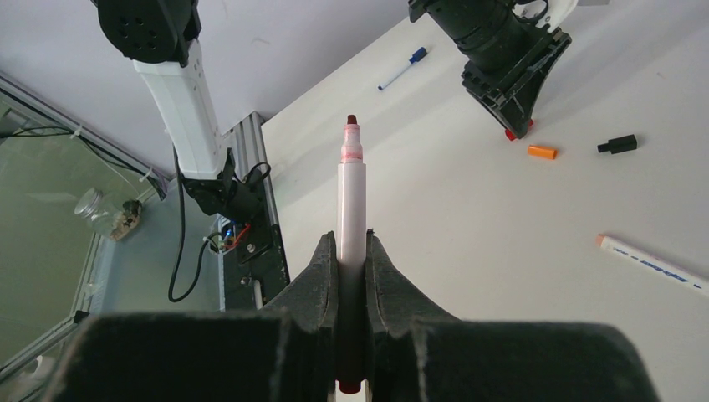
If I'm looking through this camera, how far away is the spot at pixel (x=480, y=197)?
43.8 cm
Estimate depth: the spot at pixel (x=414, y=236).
45.8 cm
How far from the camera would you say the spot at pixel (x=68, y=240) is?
137.3 cm
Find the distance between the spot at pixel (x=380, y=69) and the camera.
68.3 cm
